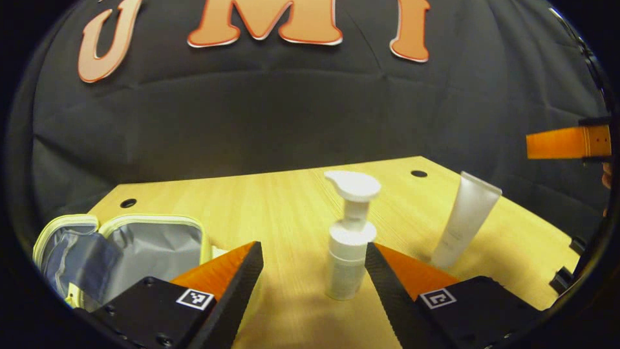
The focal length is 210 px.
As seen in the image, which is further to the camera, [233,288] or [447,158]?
[447,158]

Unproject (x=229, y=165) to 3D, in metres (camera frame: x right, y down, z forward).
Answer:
(-0.239, -0.028, 0.582)

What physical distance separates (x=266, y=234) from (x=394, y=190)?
0.344 m

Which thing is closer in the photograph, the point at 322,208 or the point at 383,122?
the point at 322,208

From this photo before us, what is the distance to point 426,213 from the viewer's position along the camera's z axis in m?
0.408

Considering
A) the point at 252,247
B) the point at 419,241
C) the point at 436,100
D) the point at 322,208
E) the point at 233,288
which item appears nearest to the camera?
the point at 233,288

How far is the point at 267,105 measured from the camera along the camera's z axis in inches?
19.77

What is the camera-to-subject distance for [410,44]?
0.473 metres

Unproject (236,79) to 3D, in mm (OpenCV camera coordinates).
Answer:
(-183, -262, 435)

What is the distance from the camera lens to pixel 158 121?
43.6cm

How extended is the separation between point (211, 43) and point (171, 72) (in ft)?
0.425

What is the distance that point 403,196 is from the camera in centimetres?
48.4

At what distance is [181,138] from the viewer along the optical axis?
48.9cm

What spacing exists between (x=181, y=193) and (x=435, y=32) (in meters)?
1.021

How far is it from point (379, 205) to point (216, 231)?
361 mm

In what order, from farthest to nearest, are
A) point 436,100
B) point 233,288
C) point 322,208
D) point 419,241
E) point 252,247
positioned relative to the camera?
1. point 436,100
2. point 322,208
3. point 419,241
4. point 252,247
5. point 233,288

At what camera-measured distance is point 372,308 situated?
220mm

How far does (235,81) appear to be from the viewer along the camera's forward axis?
0.437 meters

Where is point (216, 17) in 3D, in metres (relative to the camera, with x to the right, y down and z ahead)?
(-0.224, -0.411, 0.309)

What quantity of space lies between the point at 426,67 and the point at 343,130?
400 millimetres

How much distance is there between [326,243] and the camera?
1.150 feet

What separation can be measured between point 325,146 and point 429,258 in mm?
455

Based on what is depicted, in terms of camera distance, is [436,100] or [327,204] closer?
[327,204]
